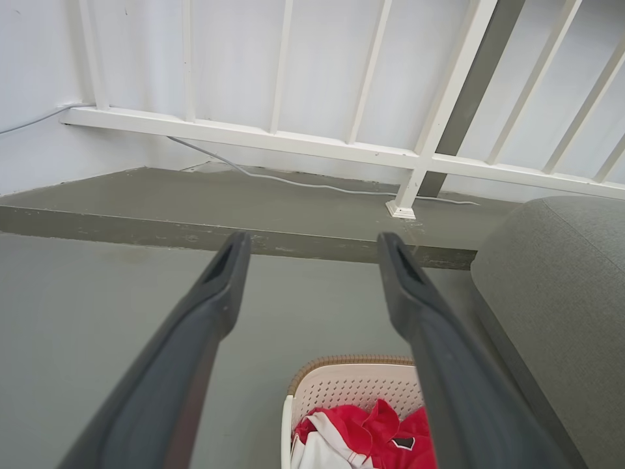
Seen from the camera, the surface at (260, 172) lies further off than the surface at (77, 422) by about 530 millimeters.
The distance between the lens and the surface at (526, 304) is 547 millimeters.
From the lens, the surface at (79, 358) is about 503 millimeters away.
